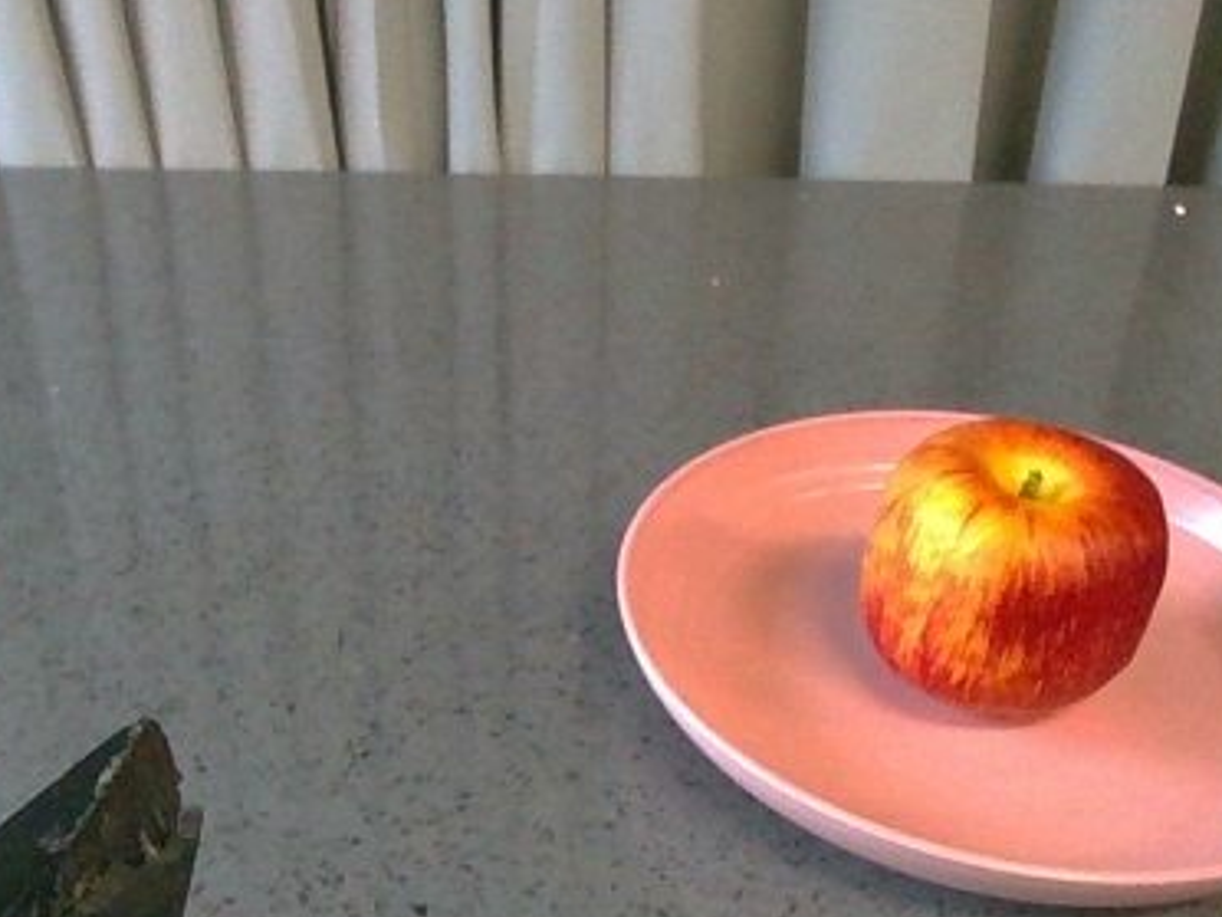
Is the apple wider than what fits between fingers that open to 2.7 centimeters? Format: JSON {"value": true}
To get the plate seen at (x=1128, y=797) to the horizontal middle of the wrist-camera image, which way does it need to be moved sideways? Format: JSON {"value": "left"}
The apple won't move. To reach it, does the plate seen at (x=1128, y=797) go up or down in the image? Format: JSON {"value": "up"}
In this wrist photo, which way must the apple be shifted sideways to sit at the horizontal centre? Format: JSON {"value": "left"}
